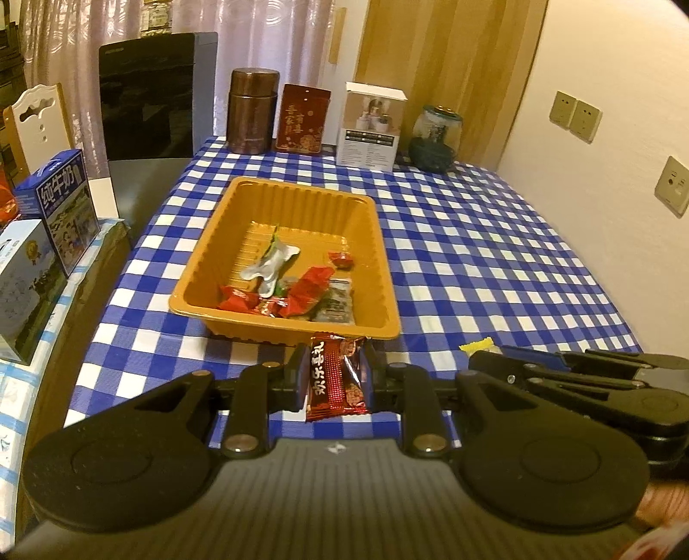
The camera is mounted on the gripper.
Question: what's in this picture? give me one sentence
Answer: a black gripper holds a small dark red packet in front of a yellow-orange tray of wrapped snacks on a blue and white checked tablecloth, with a canister, a box and a jar behind it.

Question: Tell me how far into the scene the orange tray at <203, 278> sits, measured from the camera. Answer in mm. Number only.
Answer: 315

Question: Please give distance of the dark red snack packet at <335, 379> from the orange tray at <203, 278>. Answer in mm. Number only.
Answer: 231

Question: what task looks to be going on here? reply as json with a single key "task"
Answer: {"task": "moving a small wrapped snack to or from a tray with a gripper"}

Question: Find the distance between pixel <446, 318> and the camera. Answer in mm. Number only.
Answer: 400

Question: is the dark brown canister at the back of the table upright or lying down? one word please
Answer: upright

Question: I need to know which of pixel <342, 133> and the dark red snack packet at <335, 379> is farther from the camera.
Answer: pixel <342, 133>

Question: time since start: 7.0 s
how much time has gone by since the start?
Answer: 7.0 seconds

